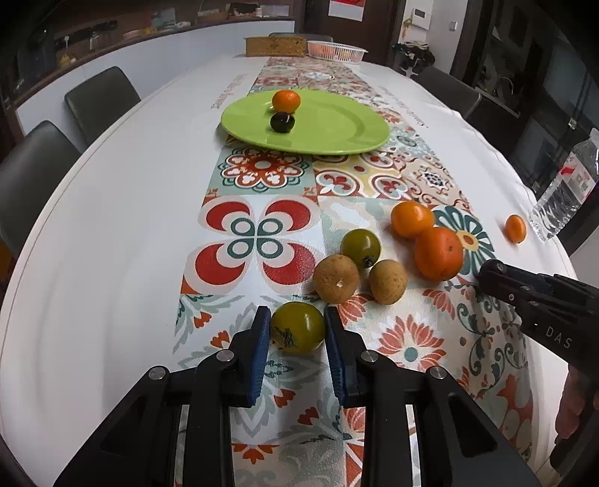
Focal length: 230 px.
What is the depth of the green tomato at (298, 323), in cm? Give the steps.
Actual span ≈ 2.6 cm
Edge pixels: (298, 301), (298, 354)
Span in the image = 354 - 301 = 53 px
Distance = focal length · actual span / span in the image = 230 · 2.6 / 53 = 11.3 cm
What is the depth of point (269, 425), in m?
0.098
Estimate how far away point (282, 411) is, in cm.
10.3
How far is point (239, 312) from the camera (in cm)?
13.4
